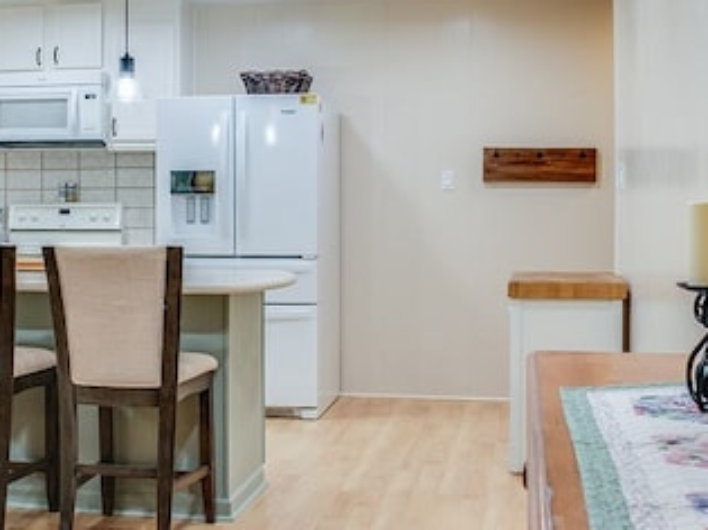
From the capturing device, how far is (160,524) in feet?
11.0

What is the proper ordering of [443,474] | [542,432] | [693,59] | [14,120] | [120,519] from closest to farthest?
[542,432], [693,59], [120,519], [443,474], [14,120]

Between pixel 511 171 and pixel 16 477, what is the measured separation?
3.41 m

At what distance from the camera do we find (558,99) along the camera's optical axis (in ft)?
19.8

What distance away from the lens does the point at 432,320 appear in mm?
6194

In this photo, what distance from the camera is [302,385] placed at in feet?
18.5

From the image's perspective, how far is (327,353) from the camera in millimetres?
5870

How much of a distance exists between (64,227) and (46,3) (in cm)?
130

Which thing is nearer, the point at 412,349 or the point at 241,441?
the point at 241,441

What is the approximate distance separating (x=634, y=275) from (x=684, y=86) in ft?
4.10

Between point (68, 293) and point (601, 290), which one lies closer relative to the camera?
point (68, 293)

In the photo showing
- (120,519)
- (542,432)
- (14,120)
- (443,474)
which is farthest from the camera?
(14,120)

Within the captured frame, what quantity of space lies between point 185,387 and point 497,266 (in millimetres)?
3041

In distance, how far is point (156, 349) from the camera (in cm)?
331

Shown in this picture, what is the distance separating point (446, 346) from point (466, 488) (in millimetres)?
1982

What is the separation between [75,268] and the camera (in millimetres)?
3337

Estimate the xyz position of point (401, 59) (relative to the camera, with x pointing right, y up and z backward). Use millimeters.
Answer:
(265, 1168, -6168)

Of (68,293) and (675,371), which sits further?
(68,293)

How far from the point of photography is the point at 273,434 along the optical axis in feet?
17.2

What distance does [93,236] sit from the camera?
6.23 metres

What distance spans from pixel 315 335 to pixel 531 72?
1.90 metres

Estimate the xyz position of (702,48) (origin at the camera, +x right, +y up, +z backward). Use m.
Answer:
(0.88, 0.55, -2.81)

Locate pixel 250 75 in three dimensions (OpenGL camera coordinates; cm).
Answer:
(-55, 101, -574)
